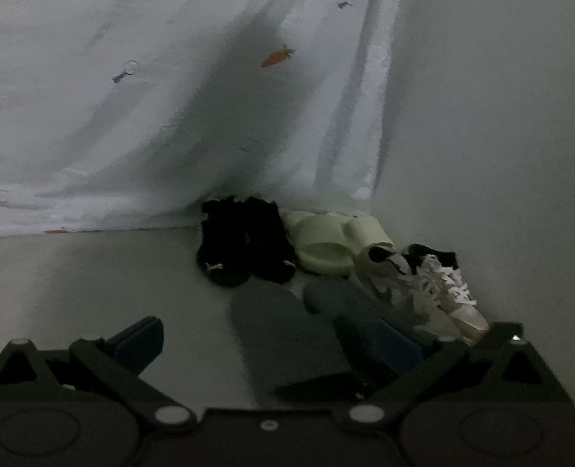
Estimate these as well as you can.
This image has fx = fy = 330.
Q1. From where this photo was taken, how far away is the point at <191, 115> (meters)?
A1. Depth: 0.59 metres.

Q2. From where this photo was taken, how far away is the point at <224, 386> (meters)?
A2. Depth: 0.36 metres.

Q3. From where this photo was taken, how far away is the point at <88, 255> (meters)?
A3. Depth: 0.53 metres.

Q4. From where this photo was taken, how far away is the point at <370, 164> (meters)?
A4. Depth: 0.73 metres.

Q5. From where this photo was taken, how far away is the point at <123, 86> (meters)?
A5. Depth: 0.50 metres.

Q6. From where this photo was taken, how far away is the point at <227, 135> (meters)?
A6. Depth: 0.64 metres.

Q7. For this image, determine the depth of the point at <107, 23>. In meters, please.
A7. About 0.42 metres from the camera.

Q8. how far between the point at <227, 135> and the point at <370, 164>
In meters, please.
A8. My estimate is 0.33 metres.

